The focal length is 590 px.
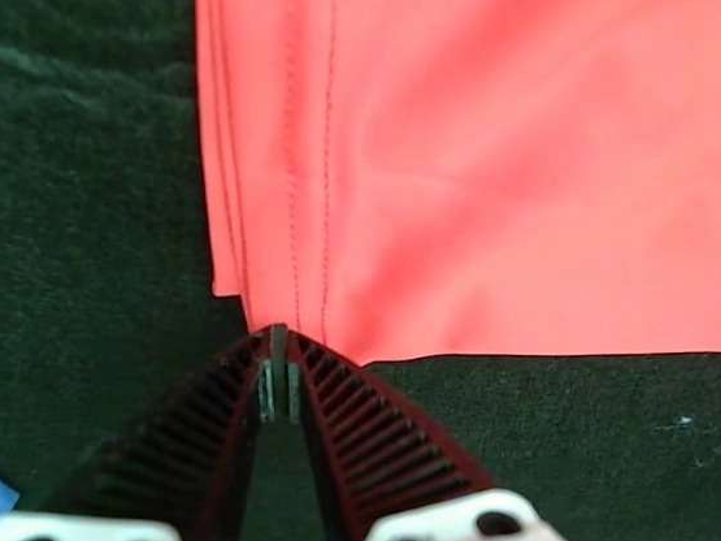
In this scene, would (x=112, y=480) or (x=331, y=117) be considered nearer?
(x=112, y=480)

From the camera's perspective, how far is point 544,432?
7.32 inches

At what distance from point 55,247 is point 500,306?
0.340ft

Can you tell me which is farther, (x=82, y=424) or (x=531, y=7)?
(x=82, y=424)

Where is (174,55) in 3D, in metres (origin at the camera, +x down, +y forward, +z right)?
(-0.039, 0.105, -0.033)

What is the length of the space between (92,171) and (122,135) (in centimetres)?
1.0

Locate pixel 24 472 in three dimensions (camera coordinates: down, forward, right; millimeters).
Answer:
(59, 172, -99)

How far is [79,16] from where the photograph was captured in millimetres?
99

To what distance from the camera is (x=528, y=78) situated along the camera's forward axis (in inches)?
4.51

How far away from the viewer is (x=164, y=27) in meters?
0.102

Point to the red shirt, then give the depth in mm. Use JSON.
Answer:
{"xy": [495, 151], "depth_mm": 122}

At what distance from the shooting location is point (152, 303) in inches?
5.42

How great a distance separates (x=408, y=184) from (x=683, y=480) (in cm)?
15.9

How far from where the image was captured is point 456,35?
108 mm

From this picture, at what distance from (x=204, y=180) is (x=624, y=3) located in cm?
8.6

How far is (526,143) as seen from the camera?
122mm

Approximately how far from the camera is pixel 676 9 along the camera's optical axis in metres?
0.111
